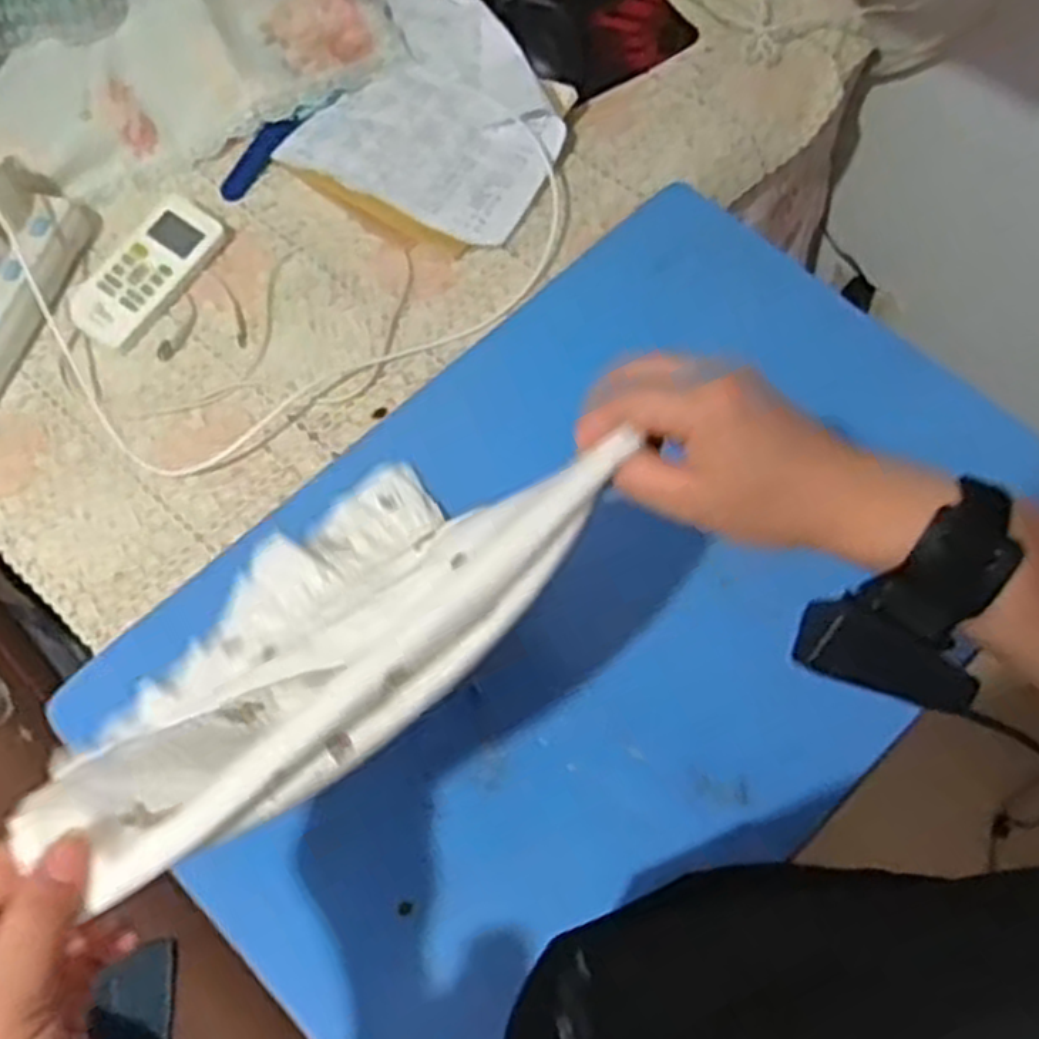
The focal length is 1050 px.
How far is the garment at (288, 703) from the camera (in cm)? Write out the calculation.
Edge pixels: (18, 864), (640, 441)
Real size ≈ 38.2 cm
Size in the image = √((640 - 18)² + (864 - 441)²) = 752 px
Distance = focal length × real size / size in the image = 1050 × 38.2 / 752 = 53.3 cm
